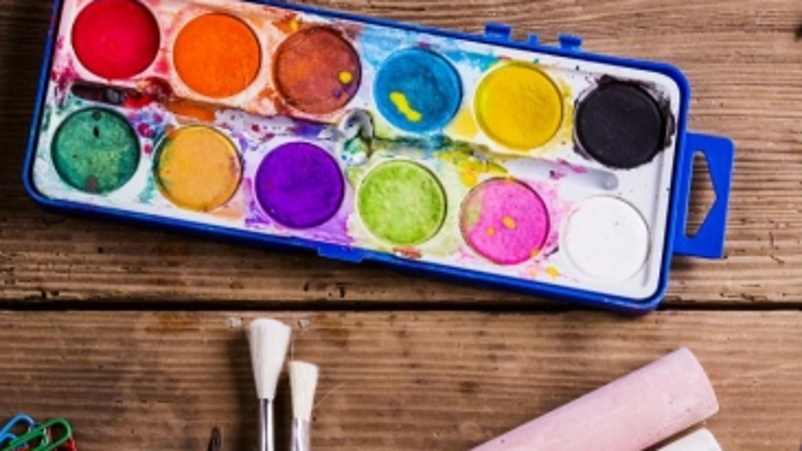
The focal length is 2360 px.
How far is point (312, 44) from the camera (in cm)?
78.5
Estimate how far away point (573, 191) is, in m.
0.781
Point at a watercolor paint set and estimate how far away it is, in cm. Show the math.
Location: (373, 136)
Opposite edges: (44, 77), (722, 202)
Size in pixels = √((722 - 44)² + (202 - 77)²) = 689 px
Real size ≈ 22.8 cm
Depth = focal length · real size / size in pixels = 2360 · 22.8 / 689 = 78.1 cm
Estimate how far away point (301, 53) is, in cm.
78.4
